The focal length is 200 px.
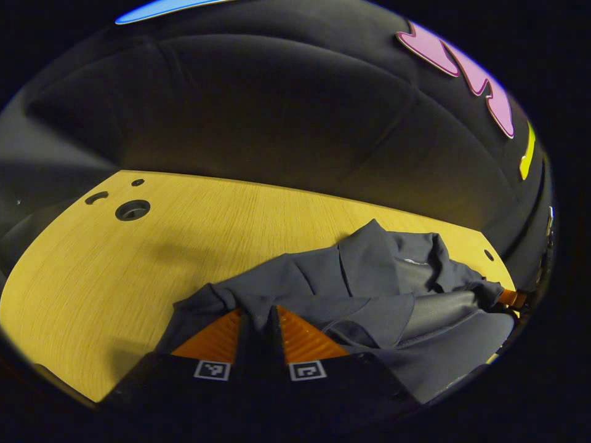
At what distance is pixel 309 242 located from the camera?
0.227 m

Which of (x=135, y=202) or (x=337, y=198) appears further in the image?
(x=337, y=198)

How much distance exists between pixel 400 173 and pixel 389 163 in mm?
35

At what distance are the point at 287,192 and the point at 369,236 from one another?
146mm

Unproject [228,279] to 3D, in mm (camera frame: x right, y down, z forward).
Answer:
(-56, 57, 154)

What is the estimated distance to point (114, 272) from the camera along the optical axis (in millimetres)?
122

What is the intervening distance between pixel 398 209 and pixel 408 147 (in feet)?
0.517

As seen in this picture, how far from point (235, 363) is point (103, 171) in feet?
1.353

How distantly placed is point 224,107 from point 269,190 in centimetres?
15.6

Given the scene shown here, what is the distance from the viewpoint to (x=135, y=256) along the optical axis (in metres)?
0.145

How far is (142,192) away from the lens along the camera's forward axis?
0.229m

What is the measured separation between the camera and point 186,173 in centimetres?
27.7

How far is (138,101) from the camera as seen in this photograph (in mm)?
149

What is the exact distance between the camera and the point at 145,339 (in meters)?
0.092

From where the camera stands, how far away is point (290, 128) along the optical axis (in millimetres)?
219

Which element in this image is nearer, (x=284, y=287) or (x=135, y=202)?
(x=284, y=287)

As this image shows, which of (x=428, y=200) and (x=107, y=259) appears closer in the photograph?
(x=107, y=259)

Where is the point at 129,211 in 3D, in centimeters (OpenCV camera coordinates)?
(-21.7, -1.7, 19.3)

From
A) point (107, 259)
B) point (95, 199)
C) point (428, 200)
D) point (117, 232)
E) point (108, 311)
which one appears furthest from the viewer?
point (428, 200)

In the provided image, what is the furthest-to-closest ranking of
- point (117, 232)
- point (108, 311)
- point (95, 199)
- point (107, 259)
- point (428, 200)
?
point (428, 200), point (95, 199), point (117, 232), point (107, 259), point (108, 311)

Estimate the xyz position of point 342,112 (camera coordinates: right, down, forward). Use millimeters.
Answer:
(63, -147, 198)

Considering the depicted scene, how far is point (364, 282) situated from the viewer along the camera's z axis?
0.627ft

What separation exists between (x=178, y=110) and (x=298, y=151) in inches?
6.75
